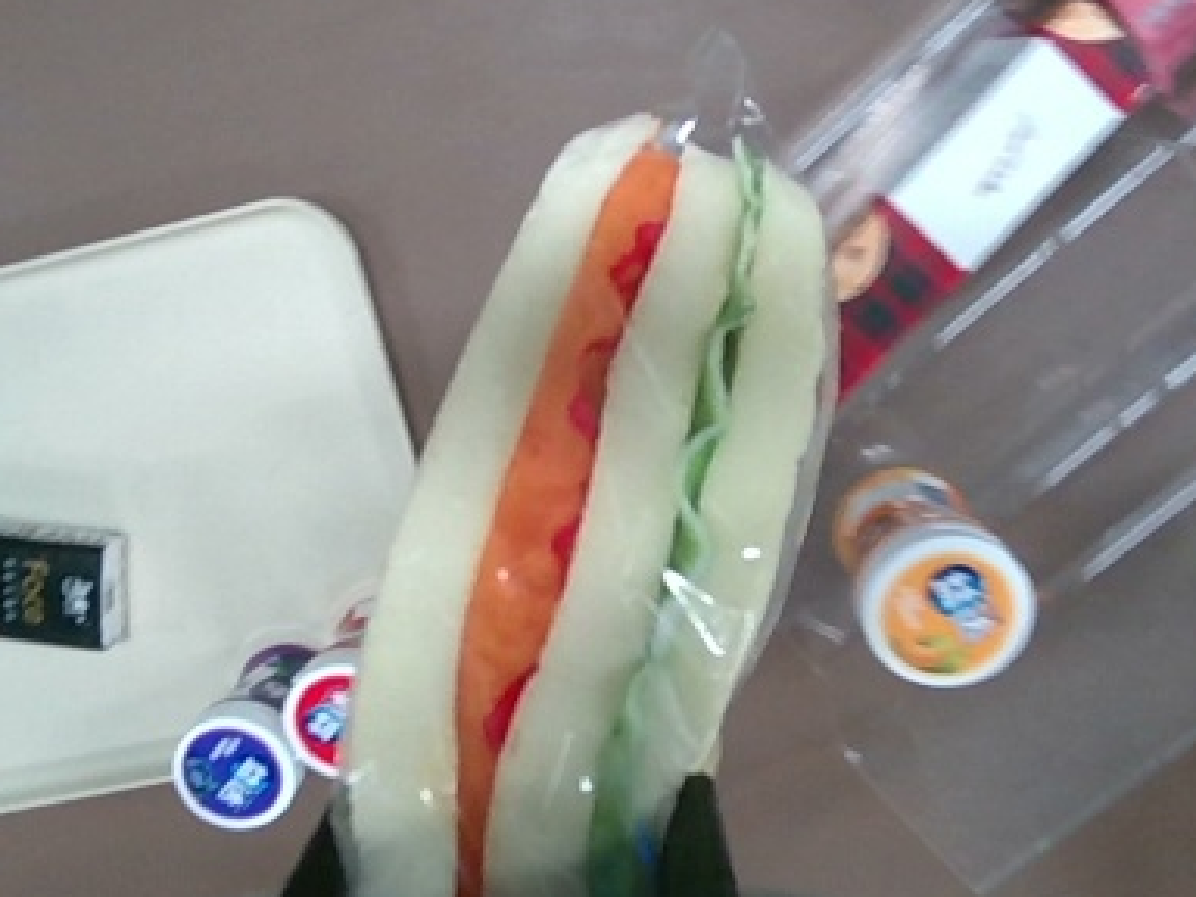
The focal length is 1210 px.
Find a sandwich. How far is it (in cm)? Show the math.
Pixel: (605, 515)
Opposite edges: (381, 605), (725, 706)
Span in pixels = sqrt((725 - 381)^2 + (706 - 605)^2) = 359 px
Real span: about 4.5 cm
Depth = focal length * real span / span in pixels = 1210 * 4.5 / 359 = 15.2 cm
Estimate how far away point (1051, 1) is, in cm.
48.2
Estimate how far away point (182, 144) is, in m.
0.541
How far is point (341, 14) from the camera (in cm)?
52.3
